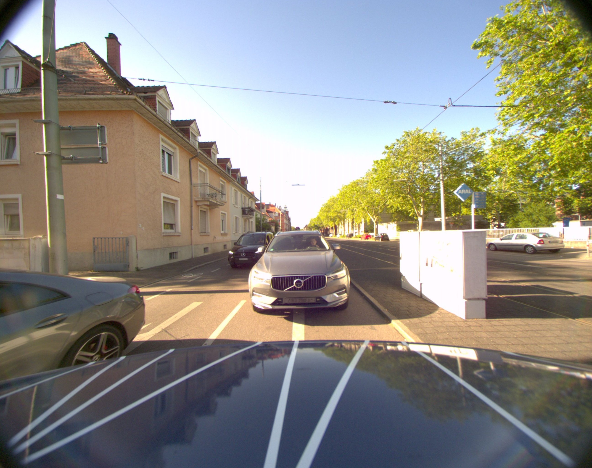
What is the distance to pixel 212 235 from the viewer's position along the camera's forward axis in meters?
17.3

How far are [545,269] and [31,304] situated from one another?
42.5 ft

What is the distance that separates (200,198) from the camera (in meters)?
15.9

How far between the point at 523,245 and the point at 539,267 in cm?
817

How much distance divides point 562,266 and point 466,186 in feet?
60.5

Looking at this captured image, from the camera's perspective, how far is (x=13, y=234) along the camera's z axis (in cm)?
954

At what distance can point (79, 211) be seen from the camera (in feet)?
30.2

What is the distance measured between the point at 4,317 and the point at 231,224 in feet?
69.5

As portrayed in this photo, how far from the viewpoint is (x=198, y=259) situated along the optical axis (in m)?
14.2

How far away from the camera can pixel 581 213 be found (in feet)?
139

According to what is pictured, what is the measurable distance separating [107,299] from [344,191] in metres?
57.5

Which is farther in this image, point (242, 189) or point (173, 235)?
point (242, 189)

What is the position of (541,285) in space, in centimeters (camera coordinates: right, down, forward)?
(648, 131, 552)

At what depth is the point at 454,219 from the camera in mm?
41035

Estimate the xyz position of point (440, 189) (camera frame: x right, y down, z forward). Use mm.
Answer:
(18628, -6076, 26938)

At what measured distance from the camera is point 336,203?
72335 mm

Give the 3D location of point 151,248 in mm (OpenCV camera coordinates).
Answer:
(-7189, 587, 10224)

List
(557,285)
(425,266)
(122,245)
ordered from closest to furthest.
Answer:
(425,266), (557,285), (122,245)

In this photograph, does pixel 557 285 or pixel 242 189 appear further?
pixel 242 189

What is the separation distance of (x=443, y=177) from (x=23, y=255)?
3884cm

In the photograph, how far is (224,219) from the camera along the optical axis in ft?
68.5

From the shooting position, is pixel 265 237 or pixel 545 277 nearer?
pixel 545 277

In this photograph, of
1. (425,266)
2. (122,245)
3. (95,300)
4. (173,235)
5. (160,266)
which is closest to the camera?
(95,300)
